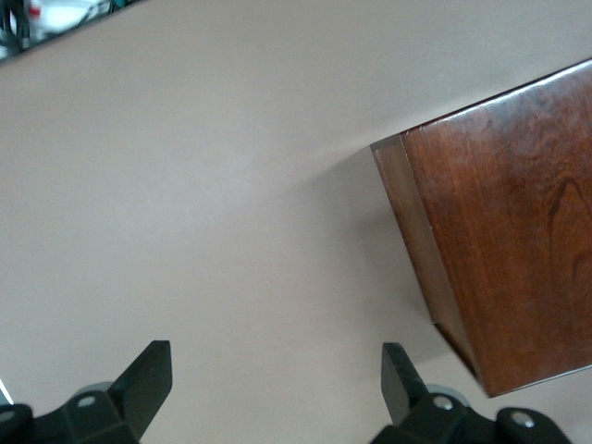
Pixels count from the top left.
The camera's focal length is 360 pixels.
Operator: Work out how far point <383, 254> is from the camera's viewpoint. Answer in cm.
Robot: 63.5 cm
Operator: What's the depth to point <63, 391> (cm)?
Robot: 70.6 cm
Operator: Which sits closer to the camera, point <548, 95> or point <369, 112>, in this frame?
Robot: Point <548, 95>
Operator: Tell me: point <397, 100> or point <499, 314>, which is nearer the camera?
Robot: Point <499, 314>
